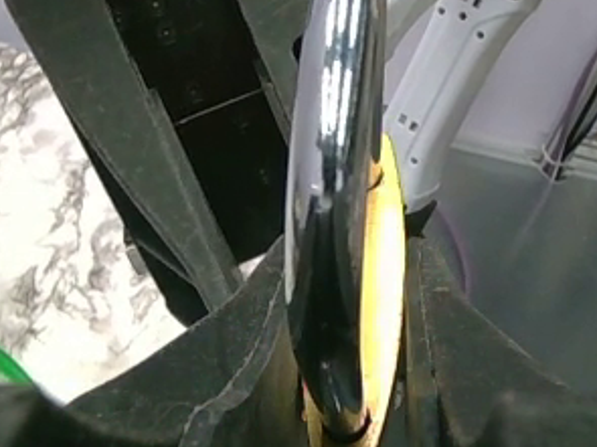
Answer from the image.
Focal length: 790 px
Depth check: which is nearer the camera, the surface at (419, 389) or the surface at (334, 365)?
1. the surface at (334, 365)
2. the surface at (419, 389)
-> 2. the surface at (419, 389)
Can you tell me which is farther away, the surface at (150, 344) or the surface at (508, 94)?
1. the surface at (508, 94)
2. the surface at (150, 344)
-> 1. the surface at (508, 94)
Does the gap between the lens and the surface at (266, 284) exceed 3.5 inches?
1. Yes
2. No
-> 1. Yes
